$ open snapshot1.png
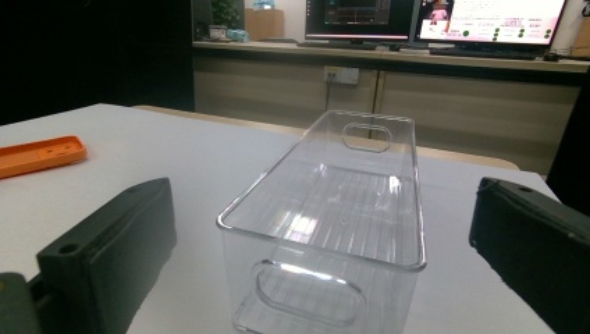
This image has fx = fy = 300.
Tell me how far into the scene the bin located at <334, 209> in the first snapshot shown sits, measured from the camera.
Approximately 30.0 cm.

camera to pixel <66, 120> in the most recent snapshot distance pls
Roughly 54.5 cm from the viewpoint.

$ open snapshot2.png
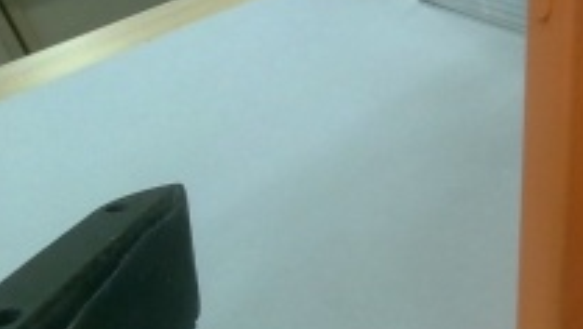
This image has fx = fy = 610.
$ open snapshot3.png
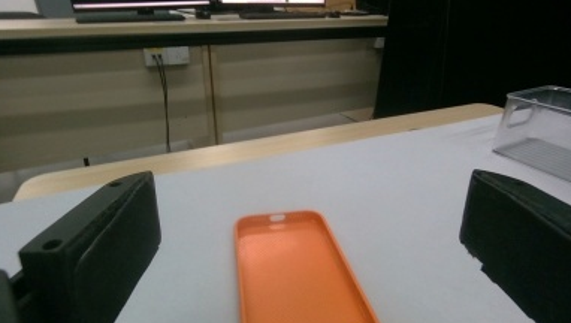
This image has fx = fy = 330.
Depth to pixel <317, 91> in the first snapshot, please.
Close to 157.6 cm.

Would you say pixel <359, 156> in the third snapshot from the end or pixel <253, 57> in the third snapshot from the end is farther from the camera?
Pixel <253, 57> in the third snapshot from the end, I'd say.

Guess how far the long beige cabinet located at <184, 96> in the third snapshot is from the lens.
Roughly 140.4 cm.

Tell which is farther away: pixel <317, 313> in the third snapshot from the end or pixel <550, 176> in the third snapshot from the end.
Pixel <550, 176> in the third snapshot from the end is the farther one.

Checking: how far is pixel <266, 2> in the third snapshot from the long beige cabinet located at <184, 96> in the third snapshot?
About 71.5 cm apart.

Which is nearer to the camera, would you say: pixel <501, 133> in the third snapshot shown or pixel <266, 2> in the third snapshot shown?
Pixel <501, 133> in the third snapshot shown is the nearer one.

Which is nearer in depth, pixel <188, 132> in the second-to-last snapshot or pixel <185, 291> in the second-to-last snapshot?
Pretty sure it's pixel <185, 291> in the second-to-last snapshot.

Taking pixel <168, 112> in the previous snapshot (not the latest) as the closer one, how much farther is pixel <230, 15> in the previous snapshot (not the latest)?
8.3 cm.

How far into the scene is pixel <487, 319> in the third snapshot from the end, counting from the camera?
About 19.1 cm.

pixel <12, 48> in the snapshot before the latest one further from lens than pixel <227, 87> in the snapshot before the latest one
Yes

